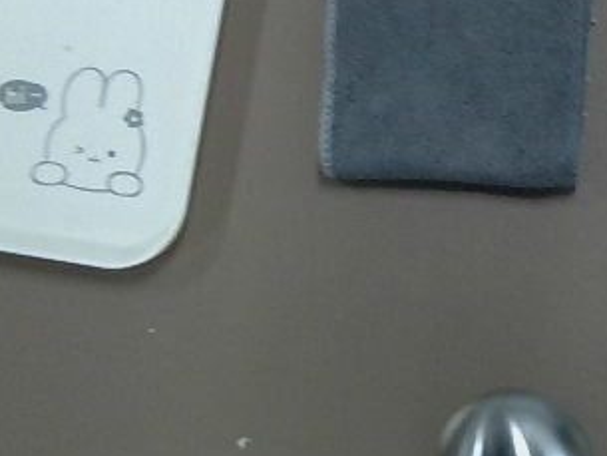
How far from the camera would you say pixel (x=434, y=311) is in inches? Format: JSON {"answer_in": 16.6}
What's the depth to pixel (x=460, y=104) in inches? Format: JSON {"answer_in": 16.5}
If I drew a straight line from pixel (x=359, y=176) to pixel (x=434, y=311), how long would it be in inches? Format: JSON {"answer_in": 2.8}
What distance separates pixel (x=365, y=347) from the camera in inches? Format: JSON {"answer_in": 16.9}
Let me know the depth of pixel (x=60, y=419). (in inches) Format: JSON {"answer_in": 18.4}
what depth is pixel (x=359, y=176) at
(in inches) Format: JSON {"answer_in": 16.9}
